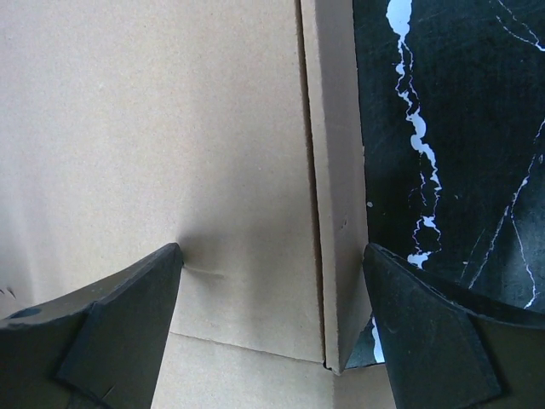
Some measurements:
1. Report the depth value at the surface at (453, 46). [meters] A rough figure will do. Leave out the unit.
0.14
2. Report the depth value at the surface at (3, 146). [meters] A rough figure will do. Leave out the unit.
0.21
3. Report the depth value at the surface at (447, 216). [meters] A rough figure will do. Leave out the unit.
0.15
4. Report the depth value at the surface at (47, 373). [meters] A rough figure will do. Leave out the unit.
0.06
5. Report the depth value at the surface at (260, 18). [meters] A rough figure will do. Leave out the unit.
0.11
